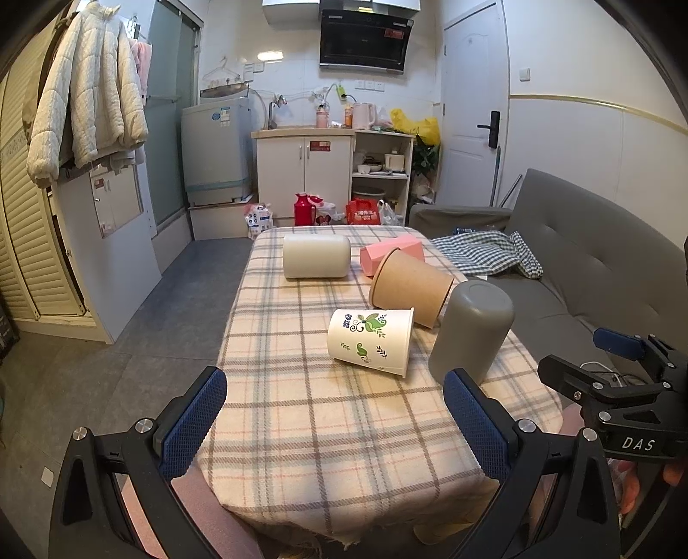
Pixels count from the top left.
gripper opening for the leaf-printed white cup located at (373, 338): 0.06 m
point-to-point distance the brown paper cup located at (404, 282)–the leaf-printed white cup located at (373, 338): 0.10 m
